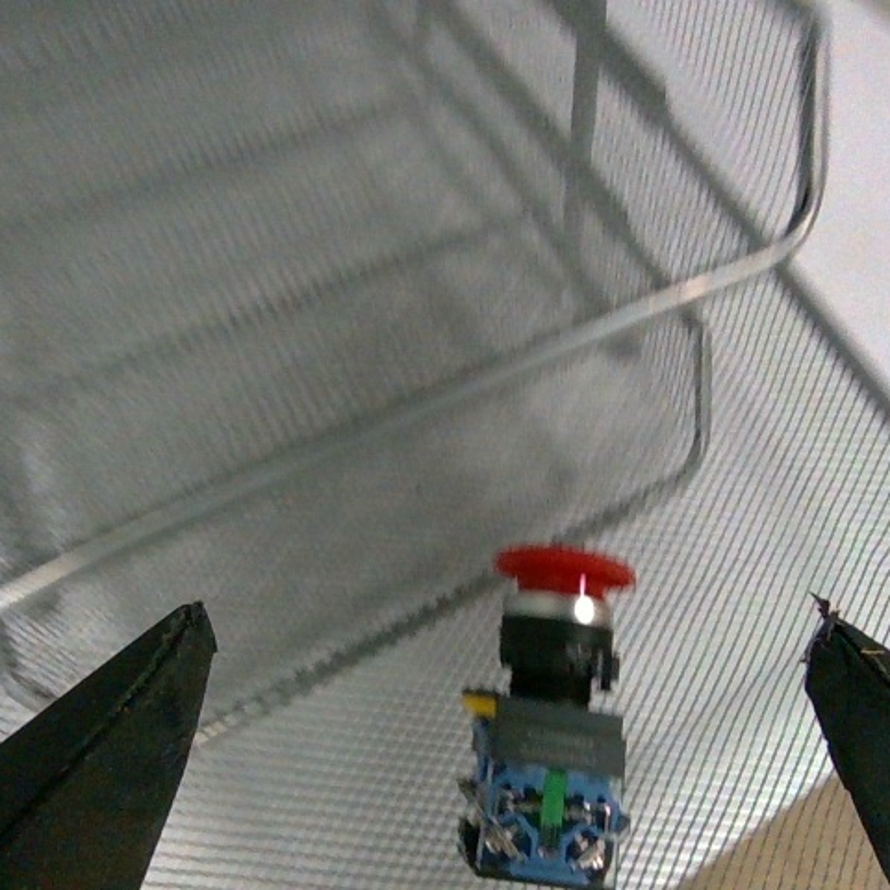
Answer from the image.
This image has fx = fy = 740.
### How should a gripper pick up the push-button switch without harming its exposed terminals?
Grip it gently around the dark cylindrical neck, keeping clear of the metal screws and contacts at the blue end.

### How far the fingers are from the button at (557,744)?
approximately 77 millimetres

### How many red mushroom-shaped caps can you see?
There is one red mushroom-shaped cap.

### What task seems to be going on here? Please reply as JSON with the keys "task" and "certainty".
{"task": "picking up or placing a push-button switch in or near a metal mesh organizer", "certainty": "moderate"}

